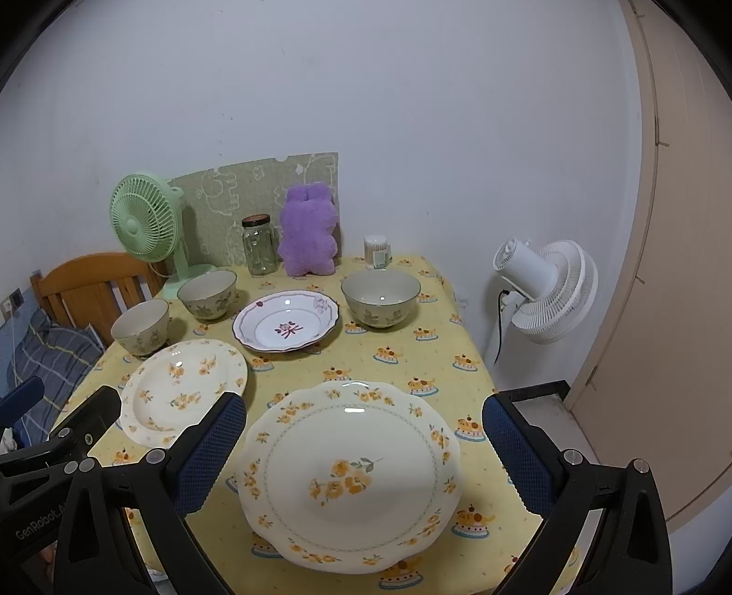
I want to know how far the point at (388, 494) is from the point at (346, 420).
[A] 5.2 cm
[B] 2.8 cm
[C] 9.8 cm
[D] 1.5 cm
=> [C]
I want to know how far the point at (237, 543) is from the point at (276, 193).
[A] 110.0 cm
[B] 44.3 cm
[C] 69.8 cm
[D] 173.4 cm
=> [C]
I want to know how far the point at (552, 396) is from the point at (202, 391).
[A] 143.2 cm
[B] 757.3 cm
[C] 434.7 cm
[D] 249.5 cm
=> [A]
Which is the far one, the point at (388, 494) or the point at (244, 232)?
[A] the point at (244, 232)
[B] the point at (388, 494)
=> [A]
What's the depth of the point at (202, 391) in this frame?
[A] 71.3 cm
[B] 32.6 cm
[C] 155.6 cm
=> [B]
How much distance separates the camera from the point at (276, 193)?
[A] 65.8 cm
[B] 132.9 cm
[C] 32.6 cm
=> [A]
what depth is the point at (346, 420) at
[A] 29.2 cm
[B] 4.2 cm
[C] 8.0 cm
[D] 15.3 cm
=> [A]
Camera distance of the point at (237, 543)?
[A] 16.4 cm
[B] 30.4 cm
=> [A]
